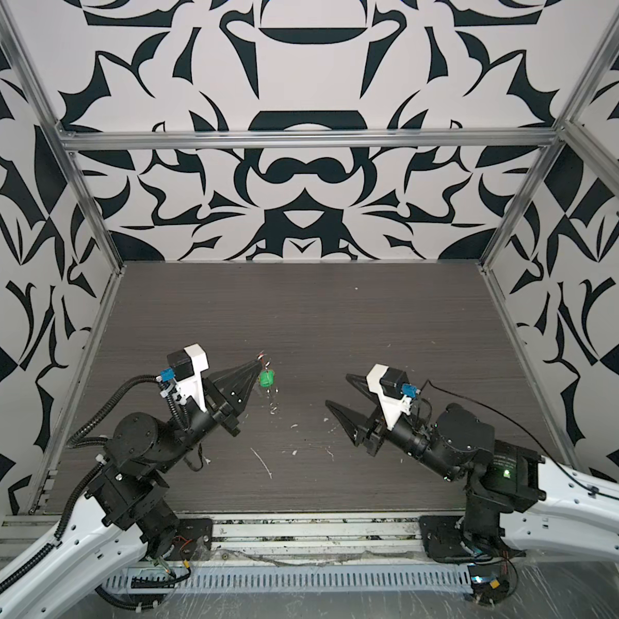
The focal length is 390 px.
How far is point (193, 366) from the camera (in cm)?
52.7
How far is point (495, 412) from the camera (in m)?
0.590
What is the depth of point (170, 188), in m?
1.079
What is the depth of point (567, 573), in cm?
71.4
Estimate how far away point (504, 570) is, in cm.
71.8
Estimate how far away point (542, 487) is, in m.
0.489
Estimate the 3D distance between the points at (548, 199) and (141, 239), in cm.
114.7
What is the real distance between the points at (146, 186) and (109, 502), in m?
0.820
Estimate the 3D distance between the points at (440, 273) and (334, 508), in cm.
78.6
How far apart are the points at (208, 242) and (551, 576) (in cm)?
111.0
